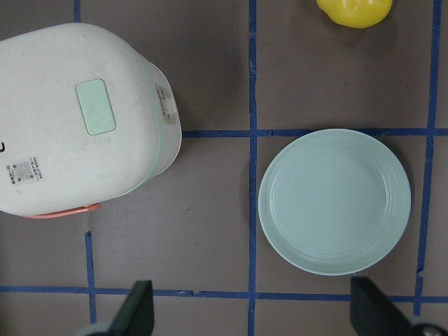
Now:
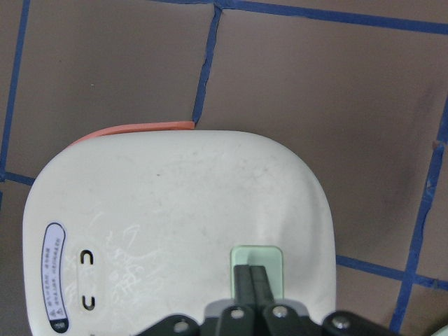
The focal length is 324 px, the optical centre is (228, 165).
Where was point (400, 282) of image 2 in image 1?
[248, 138]
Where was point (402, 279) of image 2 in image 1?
[249, 136]
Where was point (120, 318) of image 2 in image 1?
[21, 147]
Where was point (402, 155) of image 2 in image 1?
[229, 47]
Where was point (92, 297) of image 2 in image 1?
[0, 140]
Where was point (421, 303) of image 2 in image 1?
[265, 148]
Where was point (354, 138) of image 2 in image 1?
[195, 43]
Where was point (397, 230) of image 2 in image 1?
[238, 102]
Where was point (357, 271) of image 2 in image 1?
[219, 138]
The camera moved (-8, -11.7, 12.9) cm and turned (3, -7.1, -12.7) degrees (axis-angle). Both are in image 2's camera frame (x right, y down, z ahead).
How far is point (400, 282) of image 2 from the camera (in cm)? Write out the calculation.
Same point in image 1: (248, 138)
Lens distortion: small
Corrected for the turn = (248, 138) rotated by (-3, 7.1, 12.7) degrees = (292, 164)
Parallax in y = 164 - 282 = -118 px
Pixels from centre = 164 - 165 = -1 px
Depth = (focal length * move down - pixels from centre * move ahead) / parallax = (324 * (-11.7) - (-1) * 12.9) / (-118) = (-3790.8 - (-12.9)) / (-118) = -3777.9 / (-118) = 32.0 cm
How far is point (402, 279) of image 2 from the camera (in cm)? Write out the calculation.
Same point in image 1: (249, 136)
Lens distortion: small
Corrected for the turn = (249, 136) rotated by (-3, 7.1, 12.7) degrees = (294, 162)
Parallax in y = 162 - 279 = -117 px
Pixels from centre = 162 - 165 = -3 px
Depth = (focal length * move down - pixels from centre * move ahead) / parallax = (324 * (-11.7) - (-3) * 12.9) / (-117) = (-3790.8 - (-38.7)) / (-117) = -3752.1 / (-117) = 32.1 cm
